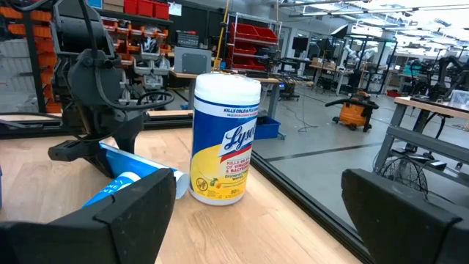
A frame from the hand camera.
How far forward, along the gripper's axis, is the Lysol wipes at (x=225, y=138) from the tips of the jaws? 23.6 cm
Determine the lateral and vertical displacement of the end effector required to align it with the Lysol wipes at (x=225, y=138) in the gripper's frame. 2.7 cm left, then 7.8 cm down
